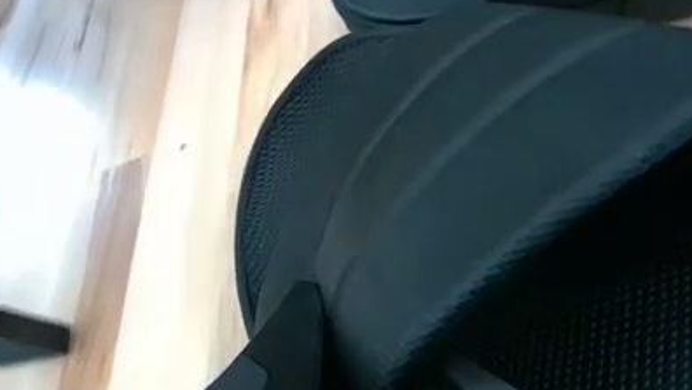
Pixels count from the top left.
The offset in depth of pixel 196,184 relative to pixel 572,172 is 15.1 centimetres.
A string stretched from pixel 434,345 to pixel 42,11 would measure 41.0 centimetres.
From the lens, pixel 175,305 is about 20.1 centimetres away.
